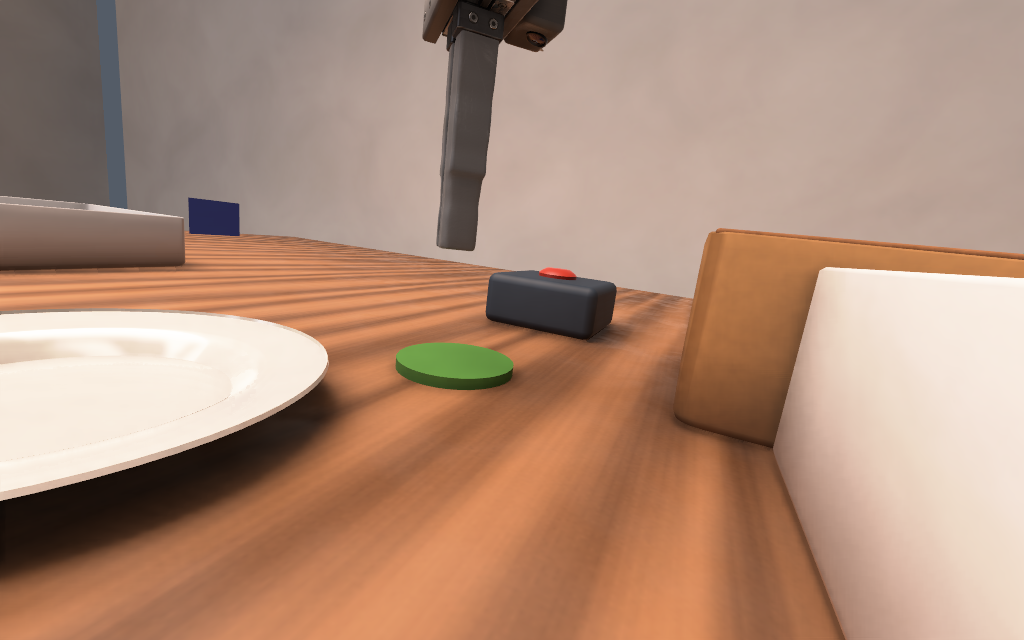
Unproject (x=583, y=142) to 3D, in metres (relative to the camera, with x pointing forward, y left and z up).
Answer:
(1.029, -0.177, 0.439)

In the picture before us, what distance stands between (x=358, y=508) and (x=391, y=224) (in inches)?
50.28

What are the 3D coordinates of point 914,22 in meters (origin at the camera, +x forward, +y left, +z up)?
(0.763, -0.738, 0.545)

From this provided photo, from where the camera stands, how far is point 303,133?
1393 millimetres

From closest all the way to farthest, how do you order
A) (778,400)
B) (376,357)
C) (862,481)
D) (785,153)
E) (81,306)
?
1. (862,481)
2. (778,400)
3. (376,357)
4. (81,306)
5. (785,153)

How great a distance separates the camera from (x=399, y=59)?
1208mm

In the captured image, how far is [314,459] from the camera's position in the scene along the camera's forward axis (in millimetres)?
134

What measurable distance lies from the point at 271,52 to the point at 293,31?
11.8cm

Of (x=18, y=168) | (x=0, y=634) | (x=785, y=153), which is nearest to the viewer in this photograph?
(x=0, y=634)

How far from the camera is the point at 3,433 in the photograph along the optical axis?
119 millimetres

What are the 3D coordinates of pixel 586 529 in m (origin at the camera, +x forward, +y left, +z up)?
(0.116, -0.021, -0.058)

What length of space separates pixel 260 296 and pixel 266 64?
1.49 m

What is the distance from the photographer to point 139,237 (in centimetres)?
42.7

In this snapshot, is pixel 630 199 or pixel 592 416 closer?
pixel 592 416

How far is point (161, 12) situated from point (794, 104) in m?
2.20

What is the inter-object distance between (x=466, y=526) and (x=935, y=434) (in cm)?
10.0

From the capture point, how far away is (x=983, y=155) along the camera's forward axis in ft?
2.46

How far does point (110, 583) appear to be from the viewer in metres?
0.08

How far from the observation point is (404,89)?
1.21 metres

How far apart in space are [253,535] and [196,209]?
434mm

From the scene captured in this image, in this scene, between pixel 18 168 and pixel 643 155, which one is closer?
pixel 643 155

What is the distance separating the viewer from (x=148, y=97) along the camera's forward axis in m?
1.71

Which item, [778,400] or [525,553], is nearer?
[525,553]
